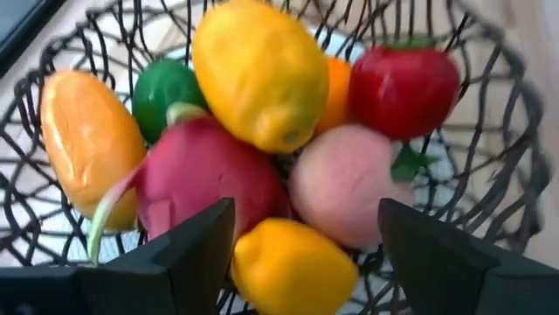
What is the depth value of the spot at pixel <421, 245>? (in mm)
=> Its depth is about 78 millimetres.
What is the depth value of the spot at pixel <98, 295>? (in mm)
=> Its depth is about 38 millimetres.
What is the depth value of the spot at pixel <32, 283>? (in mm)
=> Its depth is about 35 millimetres.
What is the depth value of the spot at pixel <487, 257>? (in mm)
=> Its depth is about 62 millimetres.
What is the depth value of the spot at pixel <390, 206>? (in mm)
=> Its depth is about 96 millimetres.
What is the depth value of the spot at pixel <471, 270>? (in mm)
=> Its depth is about 61 millimetres.
